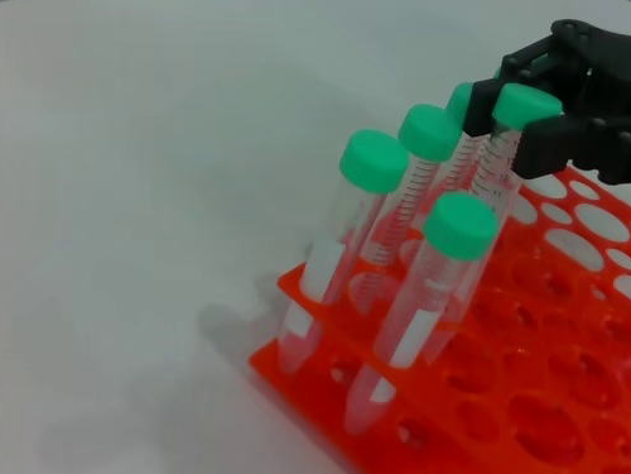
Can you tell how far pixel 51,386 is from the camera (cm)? 27.8 cm
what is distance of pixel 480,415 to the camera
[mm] 263 mm
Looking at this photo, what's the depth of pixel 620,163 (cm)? 24.6 cm
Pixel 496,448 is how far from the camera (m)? 0.251 m
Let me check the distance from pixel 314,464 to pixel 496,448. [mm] 70 mm
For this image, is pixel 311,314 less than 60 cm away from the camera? yes
